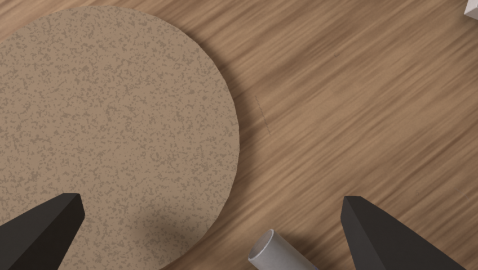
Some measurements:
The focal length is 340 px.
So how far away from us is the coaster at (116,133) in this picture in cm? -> 12.6 centimetres from the camera.
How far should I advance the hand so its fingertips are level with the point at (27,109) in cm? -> I'd say 2.6 centimetres.
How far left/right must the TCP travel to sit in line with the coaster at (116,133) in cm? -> Best guess: 3.7 centimetres to the left.
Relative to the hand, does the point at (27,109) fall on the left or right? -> Left for the point at (27,109).
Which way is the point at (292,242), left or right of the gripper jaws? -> Pretty sure it's right.
